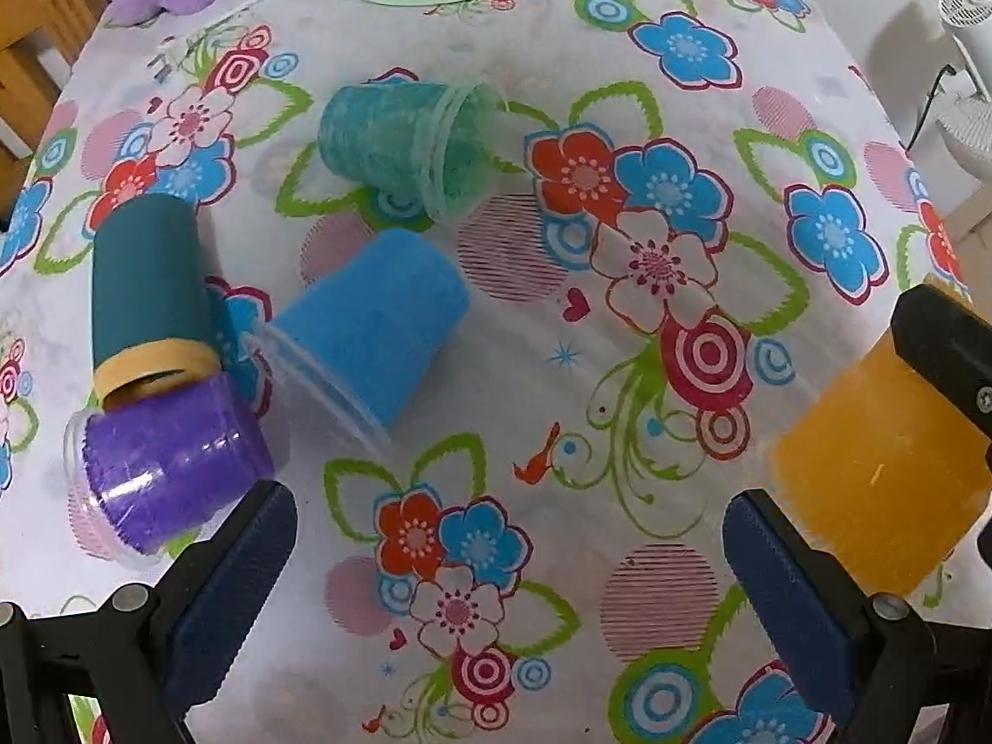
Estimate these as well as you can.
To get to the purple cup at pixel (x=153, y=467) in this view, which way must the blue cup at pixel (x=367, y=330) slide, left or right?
left

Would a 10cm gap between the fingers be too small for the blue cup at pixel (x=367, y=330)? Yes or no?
no

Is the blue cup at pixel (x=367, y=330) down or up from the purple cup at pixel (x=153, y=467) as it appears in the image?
up

